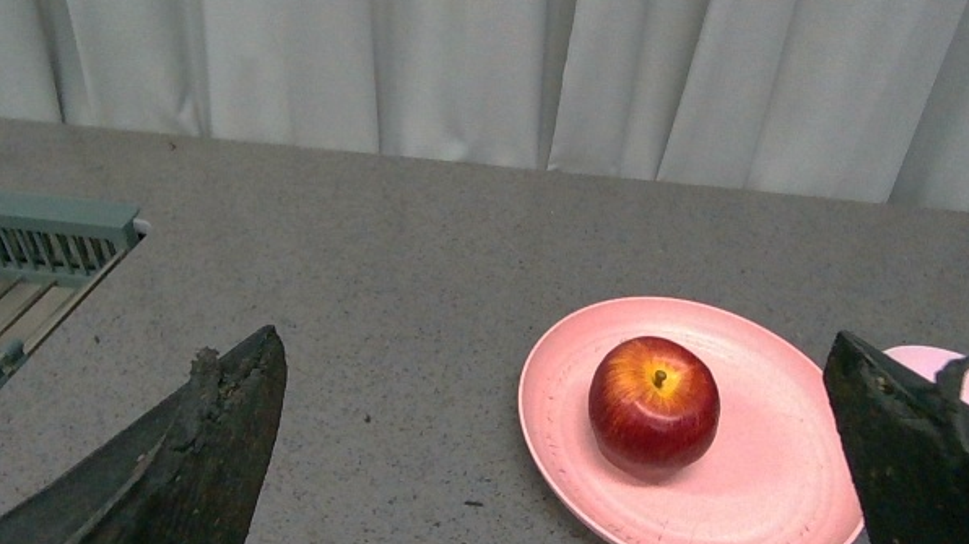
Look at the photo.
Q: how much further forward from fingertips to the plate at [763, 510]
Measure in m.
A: 0.177 m.
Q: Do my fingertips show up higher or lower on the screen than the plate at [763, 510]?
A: Higher.
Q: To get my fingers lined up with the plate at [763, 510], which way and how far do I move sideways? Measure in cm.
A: 15.7 cm right.
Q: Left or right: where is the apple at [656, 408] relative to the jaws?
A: Right.
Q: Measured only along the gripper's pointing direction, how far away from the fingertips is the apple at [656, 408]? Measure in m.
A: 0.196 m.
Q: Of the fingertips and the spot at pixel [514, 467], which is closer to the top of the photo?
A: The fingertips.
